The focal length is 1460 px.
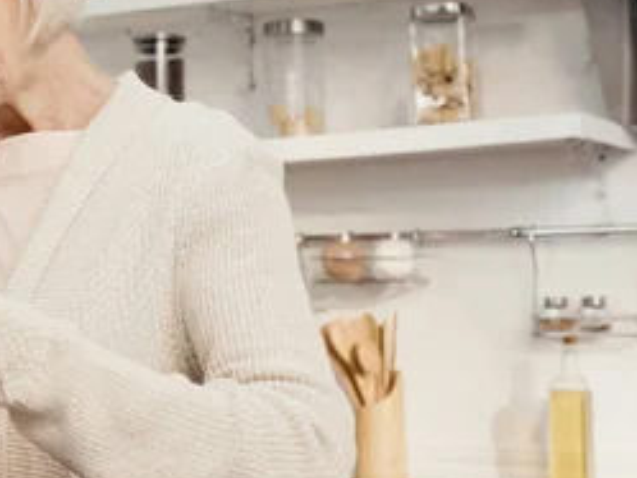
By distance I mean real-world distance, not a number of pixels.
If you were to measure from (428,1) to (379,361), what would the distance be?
70 cm

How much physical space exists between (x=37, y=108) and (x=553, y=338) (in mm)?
1477

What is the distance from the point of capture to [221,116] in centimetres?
141

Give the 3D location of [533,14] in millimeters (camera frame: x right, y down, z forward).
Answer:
(401, -421, 2751)

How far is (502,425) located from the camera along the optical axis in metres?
2.76

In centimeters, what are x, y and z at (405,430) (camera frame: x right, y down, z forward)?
(17, 37, 281)

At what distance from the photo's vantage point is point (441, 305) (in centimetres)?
283

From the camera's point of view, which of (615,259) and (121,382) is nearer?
(121,382)

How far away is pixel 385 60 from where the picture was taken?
2895 millimetres

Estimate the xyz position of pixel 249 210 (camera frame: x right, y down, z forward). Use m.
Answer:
(-0.06, -0.03, 1.31)

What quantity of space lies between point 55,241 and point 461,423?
161 cm

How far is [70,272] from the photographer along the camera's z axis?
51.1 inches

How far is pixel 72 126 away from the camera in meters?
1.46

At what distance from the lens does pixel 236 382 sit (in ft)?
3.95

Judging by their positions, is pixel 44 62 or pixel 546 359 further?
pixel 546 359

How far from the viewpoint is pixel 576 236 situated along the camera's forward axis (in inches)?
106

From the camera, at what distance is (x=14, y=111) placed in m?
1.45

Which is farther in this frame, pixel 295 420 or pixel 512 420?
pixel 512 420

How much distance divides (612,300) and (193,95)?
0.99 meters

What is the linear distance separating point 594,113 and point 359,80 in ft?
1.61

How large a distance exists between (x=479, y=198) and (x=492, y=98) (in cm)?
19

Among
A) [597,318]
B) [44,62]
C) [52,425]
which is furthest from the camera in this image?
[597,318]

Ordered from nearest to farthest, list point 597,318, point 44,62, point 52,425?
point 52,425 < point 44,62 < point 597,318
